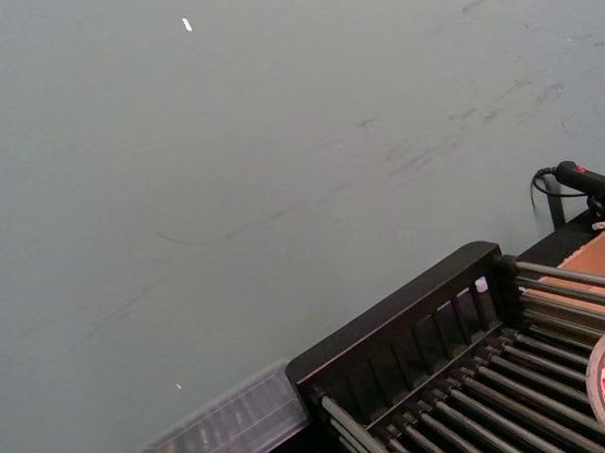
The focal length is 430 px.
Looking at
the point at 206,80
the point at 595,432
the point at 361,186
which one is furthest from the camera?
the point at 361,186

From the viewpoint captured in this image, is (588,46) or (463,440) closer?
(463,440)

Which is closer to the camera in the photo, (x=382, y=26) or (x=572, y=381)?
(x=572, y=381)

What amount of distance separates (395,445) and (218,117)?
0.331 m

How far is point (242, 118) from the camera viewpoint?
410 mm

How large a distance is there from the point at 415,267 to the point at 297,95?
0.867 feet

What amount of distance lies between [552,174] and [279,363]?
0.445 meters

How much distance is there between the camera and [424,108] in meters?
0.490

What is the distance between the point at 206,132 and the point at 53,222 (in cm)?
16.0

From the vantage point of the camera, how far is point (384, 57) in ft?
1.469

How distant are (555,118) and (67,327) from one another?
0.643 meters

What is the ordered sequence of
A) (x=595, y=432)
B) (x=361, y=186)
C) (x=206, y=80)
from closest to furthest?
(x=595, y=432)
(x=206, y=80)
(x=361, y=186)

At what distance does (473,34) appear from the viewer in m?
0.487

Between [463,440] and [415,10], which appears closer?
[463,440]

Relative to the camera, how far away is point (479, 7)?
0.477 meters

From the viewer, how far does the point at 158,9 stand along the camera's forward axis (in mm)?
351

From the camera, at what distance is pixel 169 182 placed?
407mm

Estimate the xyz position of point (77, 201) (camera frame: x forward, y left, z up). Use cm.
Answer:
(38.7, 20.3, 2.2)

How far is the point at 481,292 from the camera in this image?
1.386ft

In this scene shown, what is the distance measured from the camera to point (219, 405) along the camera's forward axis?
476mm

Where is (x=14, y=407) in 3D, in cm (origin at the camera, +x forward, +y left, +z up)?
(42.5, 28.3, -17.9)

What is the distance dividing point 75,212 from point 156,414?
0.776 feet

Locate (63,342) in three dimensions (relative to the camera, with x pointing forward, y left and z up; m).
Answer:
(0.421, 0.233, -0.113)
